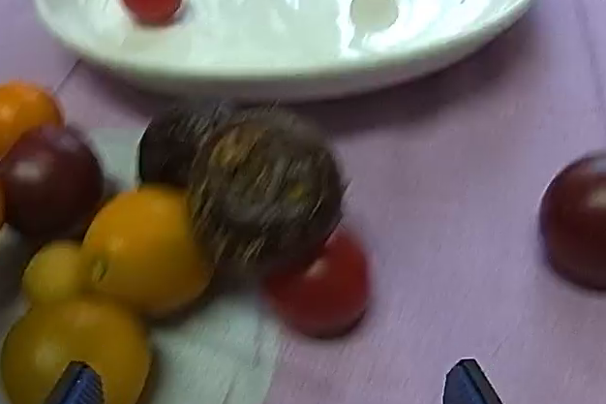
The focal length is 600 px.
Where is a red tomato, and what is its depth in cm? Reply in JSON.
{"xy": [322, 297], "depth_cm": 15.5}
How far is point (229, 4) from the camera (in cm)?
28.5
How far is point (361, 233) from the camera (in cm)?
19.2
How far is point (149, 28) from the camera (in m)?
0.274
